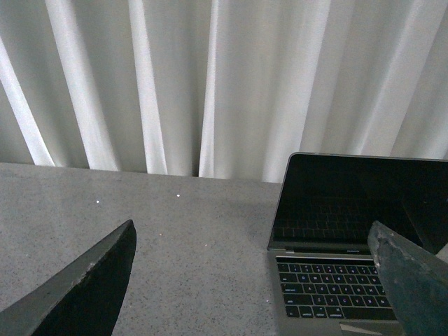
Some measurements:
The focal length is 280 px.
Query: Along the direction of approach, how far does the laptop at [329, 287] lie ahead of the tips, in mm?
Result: 202
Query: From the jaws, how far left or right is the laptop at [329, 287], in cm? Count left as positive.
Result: -15
